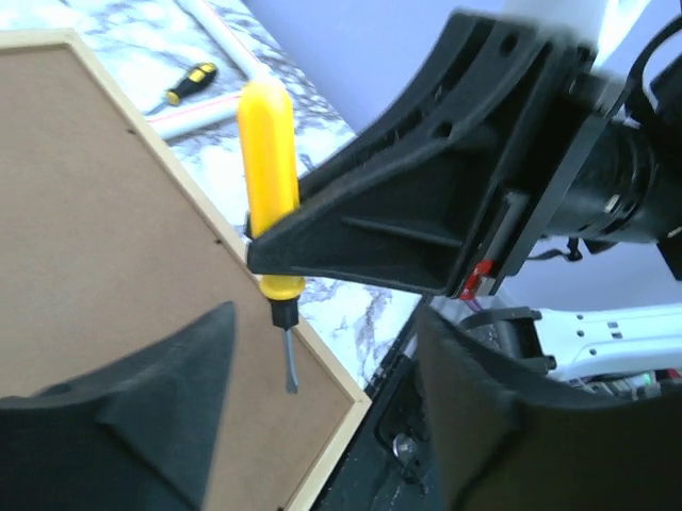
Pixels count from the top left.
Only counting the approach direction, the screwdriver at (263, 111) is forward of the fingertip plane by 3.7 centimetres.
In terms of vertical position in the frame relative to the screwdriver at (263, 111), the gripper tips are further down.
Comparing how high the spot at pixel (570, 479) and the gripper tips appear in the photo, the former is lower.
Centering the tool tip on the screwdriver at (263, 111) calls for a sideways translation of 1.8 centimetres left.
